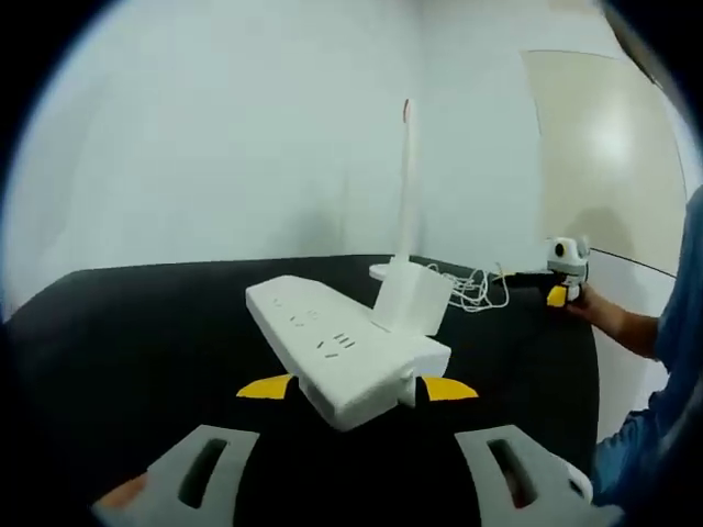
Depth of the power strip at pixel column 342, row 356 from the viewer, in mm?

Roughly 141 millimeters from the viewpoint.

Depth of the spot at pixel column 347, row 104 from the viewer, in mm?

Roughly 632 millimeters from the viewpoint.

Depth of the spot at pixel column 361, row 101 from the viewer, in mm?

Roughly 659 millimeters from the viewpoint.

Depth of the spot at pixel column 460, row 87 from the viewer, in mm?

Roughly 665 millimeters from the viewpoint.

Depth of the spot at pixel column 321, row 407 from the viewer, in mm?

Roughly 116 millimeters from the viewpoint.

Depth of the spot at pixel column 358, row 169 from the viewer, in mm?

Roughly 723 millimeters from the viewpoint.

